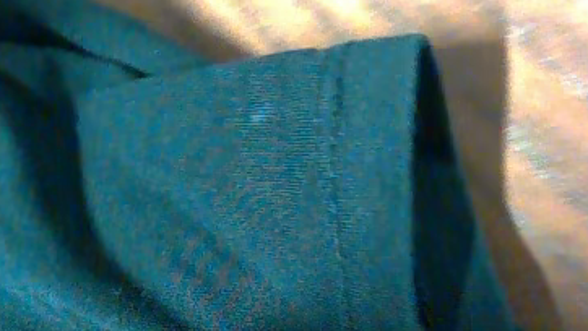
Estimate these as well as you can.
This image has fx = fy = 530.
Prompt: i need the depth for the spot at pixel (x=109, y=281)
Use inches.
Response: 3.9 in

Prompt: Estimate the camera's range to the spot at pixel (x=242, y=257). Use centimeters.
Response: 9.0 cm

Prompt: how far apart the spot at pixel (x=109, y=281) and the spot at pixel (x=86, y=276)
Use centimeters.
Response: 0.5 cm

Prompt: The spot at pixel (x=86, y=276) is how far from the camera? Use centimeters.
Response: 10.0 cm

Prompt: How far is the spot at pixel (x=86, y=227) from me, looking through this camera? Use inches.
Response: 4.1 in

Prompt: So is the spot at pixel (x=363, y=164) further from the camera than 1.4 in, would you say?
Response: yep

